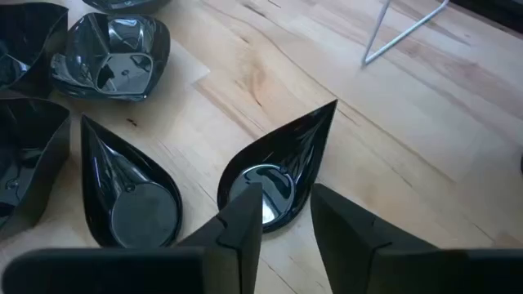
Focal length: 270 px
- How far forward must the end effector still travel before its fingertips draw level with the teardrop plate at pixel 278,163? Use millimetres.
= 61
